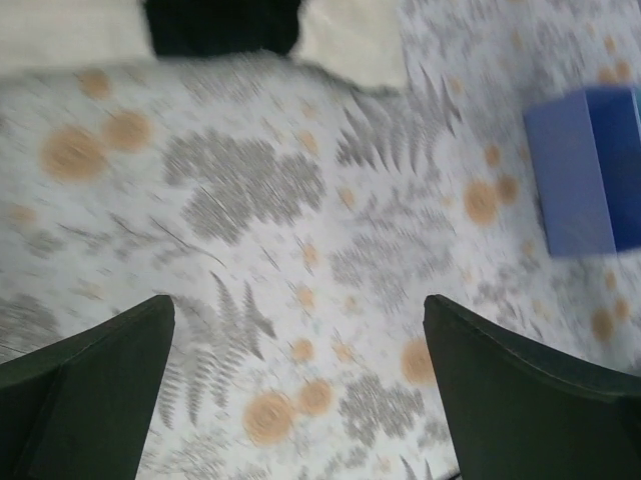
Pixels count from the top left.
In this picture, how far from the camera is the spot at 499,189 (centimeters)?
about 45.5 cm
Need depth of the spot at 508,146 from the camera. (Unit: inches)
about 18.4 in
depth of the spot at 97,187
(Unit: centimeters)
about 29.3 cm
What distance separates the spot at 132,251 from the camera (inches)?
about 11.8 in
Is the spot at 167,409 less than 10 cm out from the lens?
no
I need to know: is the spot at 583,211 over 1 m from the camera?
no
